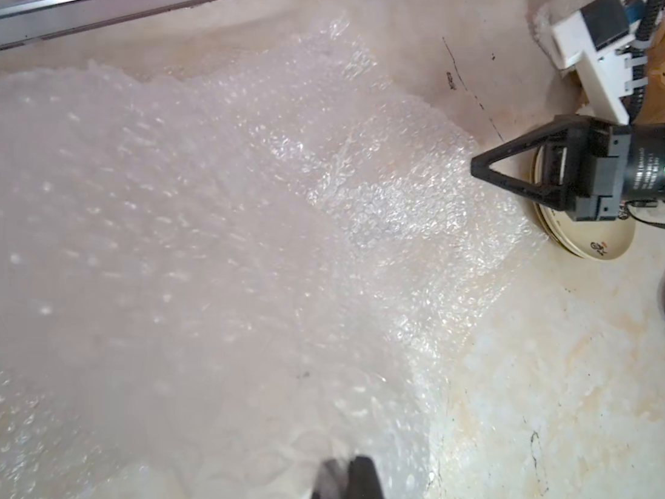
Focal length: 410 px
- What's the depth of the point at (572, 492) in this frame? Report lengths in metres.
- about 0.421 m
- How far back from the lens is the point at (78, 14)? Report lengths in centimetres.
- about 34.8 cm
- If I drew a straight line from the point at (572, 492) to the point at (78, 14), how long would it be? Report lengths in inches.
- about 24.9 in
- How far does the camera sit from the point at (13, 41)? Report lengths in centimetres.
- about 32.4 cm
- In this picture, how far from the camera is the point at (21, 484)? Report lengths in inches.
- about 10.8 in
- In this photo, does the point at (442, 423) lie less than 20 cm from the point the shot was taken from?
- no
